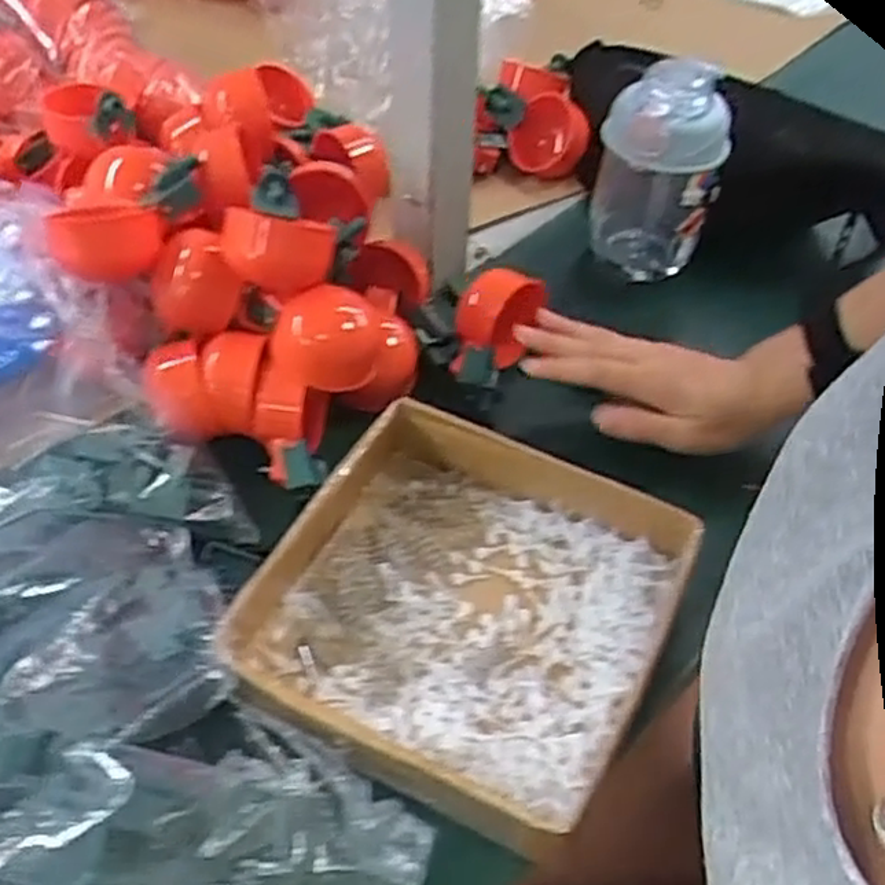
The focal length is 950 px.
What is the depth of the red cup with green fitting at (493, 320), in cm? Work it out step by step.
Endpoints: (517, 270), (467, 382)
Physical size ~ 7.9 cm
Apparent size = sqrt((517 - 467)**2 + (382 - 270)**2) = 123 px
Depth = focal length * physical size / apparent size = 950 * 7.9 / 123 = 61.0 cm
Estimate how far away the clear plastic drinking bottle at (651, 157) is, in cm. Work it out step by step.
Endpoints: (678, 58), (644, 282)
Physical size ~ 16.2 cm
Apparent size = sqrt((678 - 644)**2 + (282 - 58)**2) = 227 px
Depth = focal length * physical size / apparent size = 950 * 16.2 / 227 = 67.8 cm
